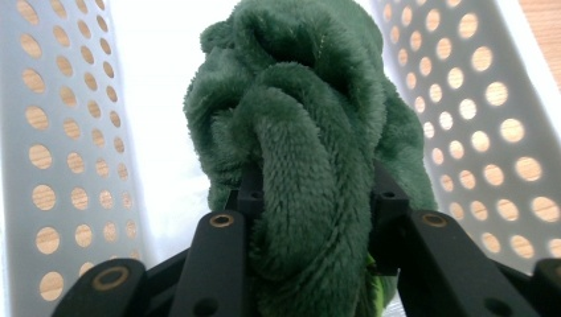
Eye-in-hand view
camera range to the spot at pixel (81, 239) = 10.5 cm
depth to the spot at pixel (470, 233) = 13.4 cm
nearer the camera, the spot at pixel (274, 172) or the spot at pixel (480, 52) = The spot at pixel (274, 172)
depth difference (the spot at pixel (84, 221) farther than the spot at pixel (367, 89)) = 2.8 cm
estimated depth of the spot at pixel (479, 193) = 12.2 cm
